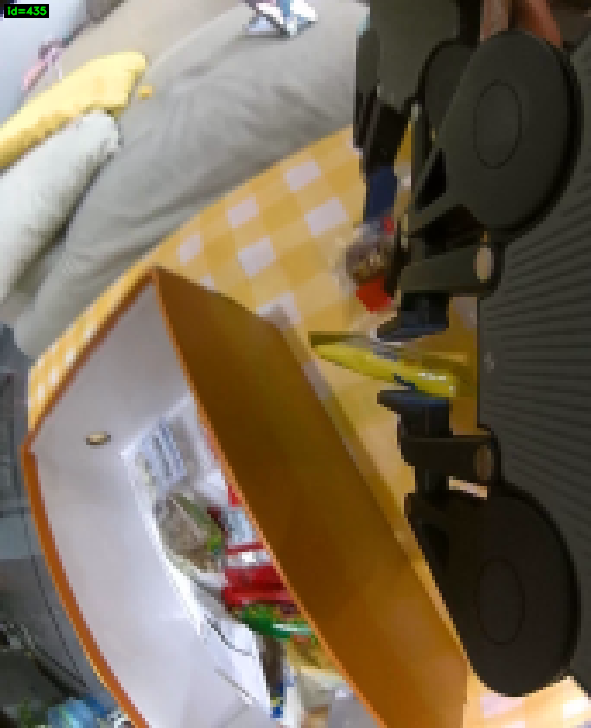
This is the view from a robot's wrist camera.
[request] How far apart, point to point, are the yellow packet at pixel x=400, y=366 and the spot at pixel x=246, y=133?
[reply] 429 millimeters
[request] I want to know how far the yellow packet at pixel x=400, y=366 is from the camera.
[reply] 136 millimeters
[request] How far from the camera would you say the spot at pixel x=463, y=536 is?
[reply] 61 millimeters
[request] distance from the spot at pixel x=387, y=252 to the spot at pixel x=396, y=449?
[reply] 115 millimeters
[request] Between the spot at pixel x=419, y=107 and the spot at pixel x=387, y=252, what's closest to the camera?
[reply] The spot at pixel x=419, y=107
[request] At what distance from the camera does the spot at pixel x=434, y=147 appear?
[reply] 72 millimeters
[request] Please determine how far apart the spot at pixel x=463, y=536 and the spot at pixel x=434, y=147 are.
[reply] 95 millimeters
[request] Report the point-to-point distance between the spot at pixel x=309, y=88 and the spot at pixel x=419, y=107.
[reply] 362 millimeters
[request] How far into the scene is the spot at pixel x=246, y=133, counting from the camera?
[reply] 394 millimeters
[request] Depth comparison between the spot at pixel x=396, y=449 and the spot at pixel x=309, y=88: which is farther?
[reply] The spot at pixel x=309, y=88
